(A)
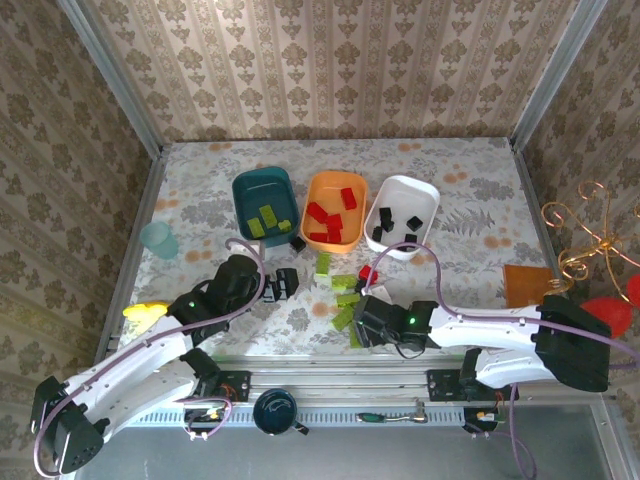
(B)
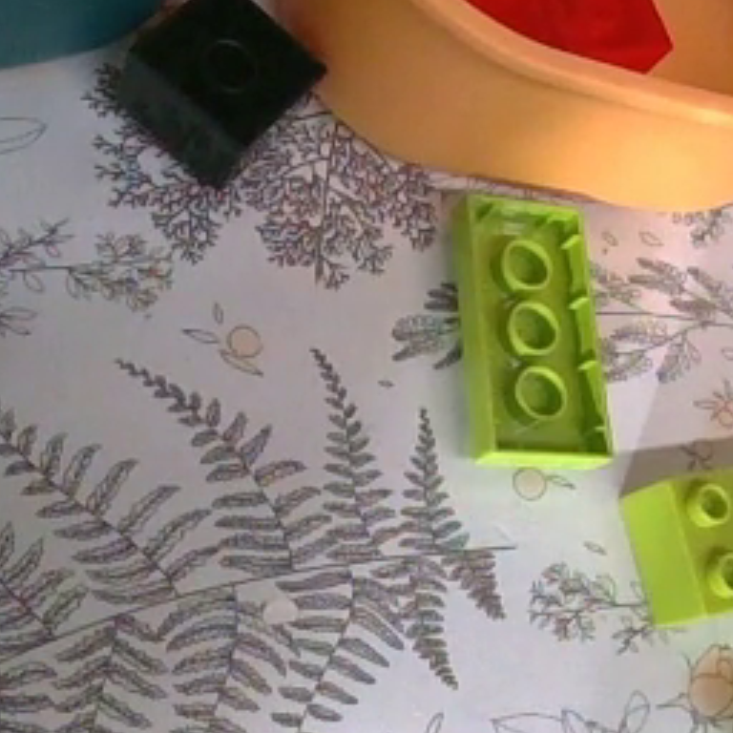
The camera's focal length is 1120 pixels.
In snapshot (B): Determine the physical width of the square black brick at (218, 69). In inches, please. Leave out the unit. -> 1.3
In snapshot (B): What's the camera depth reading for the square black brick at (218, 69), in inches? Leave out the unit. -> 9.3
